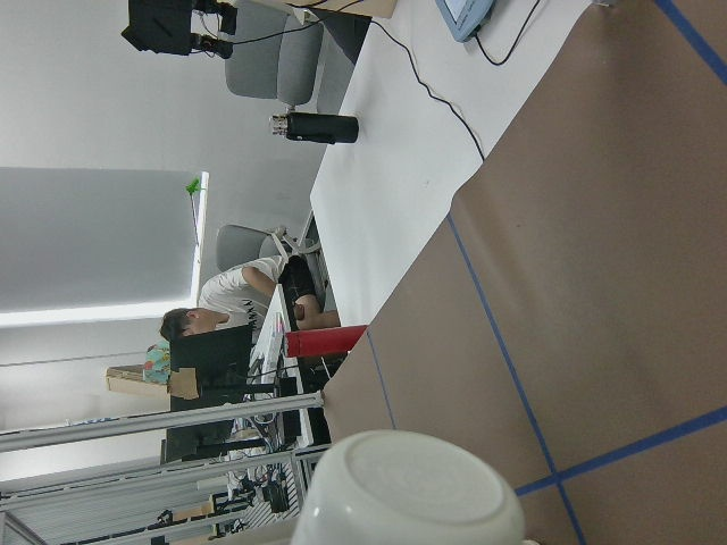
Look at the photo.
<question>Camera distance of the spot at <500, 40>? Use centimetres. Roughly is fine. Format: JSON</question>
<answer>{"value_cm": 84}</answer>
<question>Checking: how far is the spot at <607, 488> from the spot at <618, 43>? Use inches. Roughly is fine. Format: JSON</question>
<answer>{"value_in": 18}</answer>
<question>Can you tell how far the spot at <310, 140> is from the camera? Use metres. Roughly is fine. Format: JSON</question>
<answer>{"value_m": 1.35}</answer>
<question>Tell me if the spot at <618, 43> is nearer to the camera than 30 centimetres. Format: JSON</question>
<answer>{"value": false}</answer>
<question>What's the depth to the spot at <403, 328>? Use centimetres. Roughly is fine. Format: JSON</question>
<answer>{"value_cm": 97}</answer>
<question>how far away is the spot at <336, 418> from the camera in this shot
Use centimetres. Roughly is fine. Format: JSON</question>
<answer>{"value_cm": 134}</answer>
